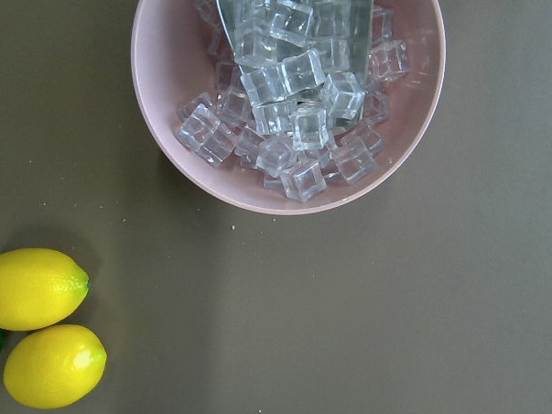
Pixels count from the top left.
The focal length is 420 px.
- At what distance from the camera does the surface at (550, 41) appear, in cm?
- ~35 cm.
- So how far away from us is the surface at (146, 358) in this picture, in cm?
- ~39 cm.
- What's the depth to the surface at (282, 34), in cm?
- ~27 cm.
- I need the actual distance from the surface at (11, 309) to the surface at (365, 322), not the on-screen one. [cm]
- ~29 cm.
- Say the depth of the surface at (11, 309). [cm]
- ~33 cm.
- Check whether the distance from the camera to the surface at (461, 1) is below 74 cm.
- Yes.
